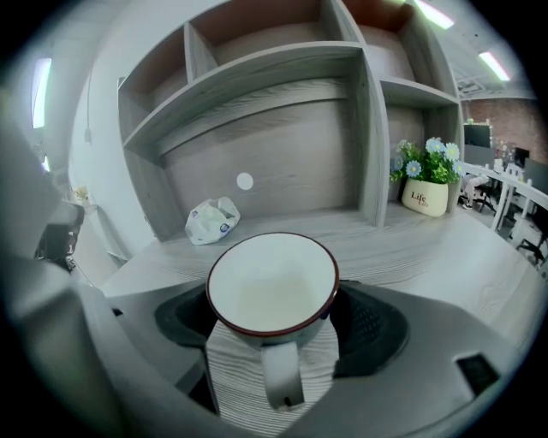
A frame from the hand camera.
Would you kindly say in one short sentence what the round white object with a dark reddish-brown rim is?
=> It appears to be a mug with a handle.
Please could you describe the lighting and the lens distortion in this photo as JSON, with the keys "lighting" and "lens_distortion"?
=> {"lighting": "bright indoor lighting from ceiling lights", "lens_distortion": "strong fisheye curvature with dark corners"}
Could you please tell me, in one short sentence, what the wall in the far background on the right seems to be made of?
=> It seems to be made of brick.
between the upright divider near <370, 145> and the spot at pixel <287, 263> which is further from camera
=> The upright divider near <370, 145>
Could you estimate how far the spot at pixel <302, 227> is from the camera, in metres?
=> Approximately 0.294 meters
